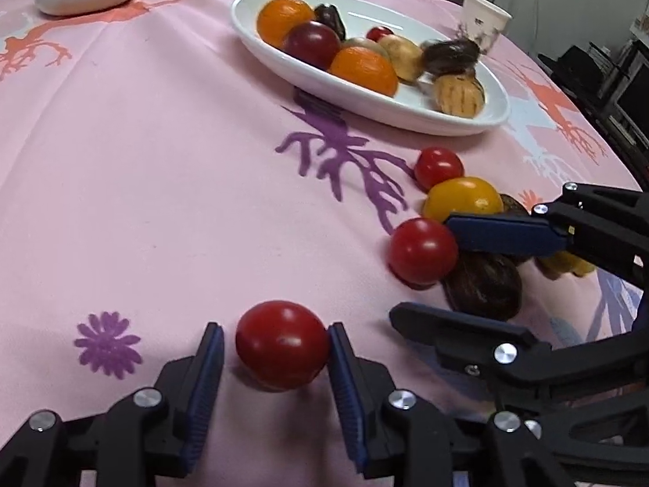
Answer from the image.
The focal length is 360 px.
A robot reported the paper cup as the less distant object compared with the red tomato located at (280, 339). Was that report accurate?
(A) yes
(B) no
B
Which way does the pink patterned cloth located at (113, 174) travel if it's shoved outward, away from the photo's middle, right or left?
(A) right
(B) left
B
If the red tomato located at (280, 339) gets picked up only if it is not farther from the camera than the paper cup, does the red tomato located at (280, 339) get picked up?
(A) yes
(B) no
A
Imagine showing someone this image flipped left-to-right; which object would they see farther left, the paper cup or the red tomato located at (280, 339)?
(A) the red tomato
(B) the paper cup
B
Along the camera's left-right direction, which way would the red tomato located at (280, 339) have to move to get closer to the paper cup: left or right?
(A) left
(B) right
B
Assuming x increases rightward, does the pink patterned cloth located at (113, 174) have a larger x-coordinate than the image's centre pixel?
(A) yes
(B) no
B
